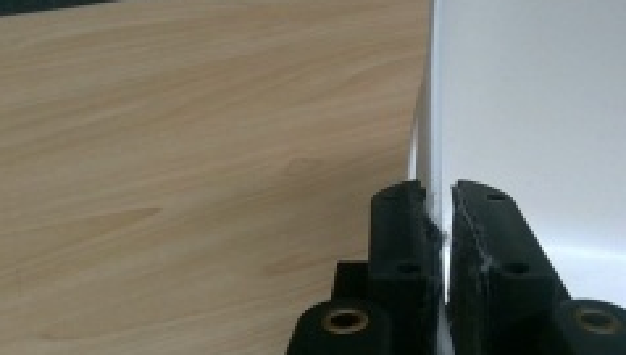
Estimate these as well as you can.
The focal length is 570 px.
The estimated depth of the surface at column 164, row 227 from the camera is 28 centimeters.
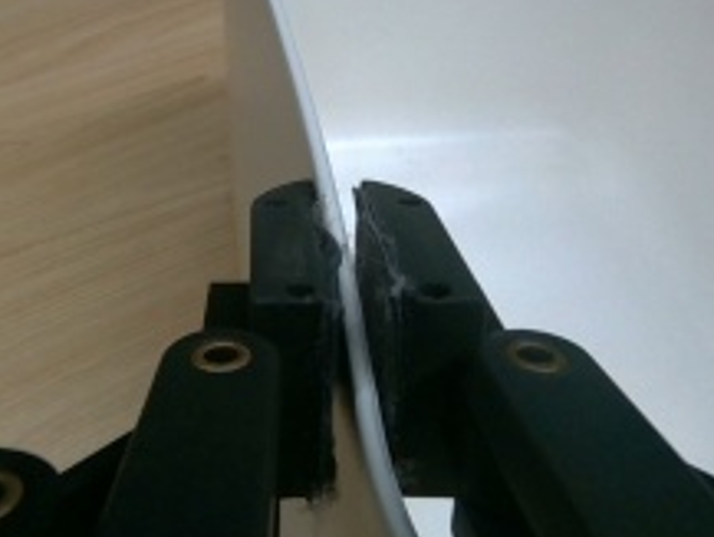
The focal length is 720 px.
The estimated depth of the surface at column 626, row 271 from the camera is 28 centimeters.
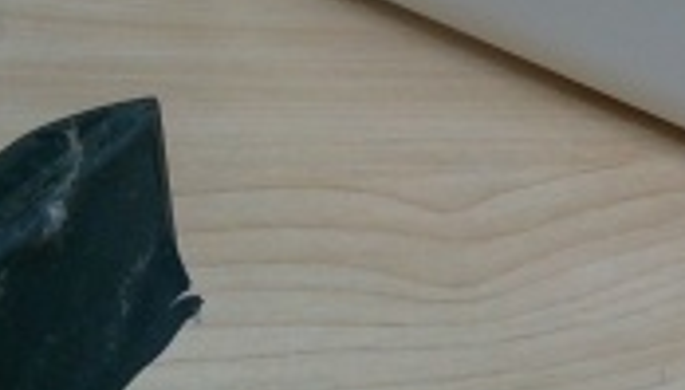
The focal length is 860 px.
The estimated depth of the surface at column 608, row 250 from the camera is 21 centimeters.
